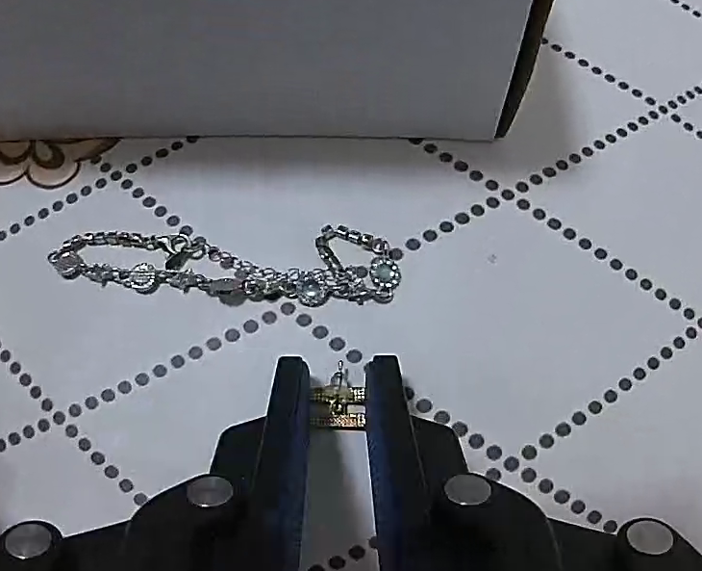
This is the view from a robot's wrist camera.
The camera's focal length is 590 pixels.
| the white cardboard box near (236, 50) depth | 12.3 centimetres |
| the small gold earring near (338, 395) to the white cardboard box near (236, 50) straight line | 8.0 centimetres |
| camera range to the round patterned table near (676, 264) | 13.9 centimetres |
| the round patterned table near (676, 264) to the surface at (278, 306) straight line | 10.3 centimetres |
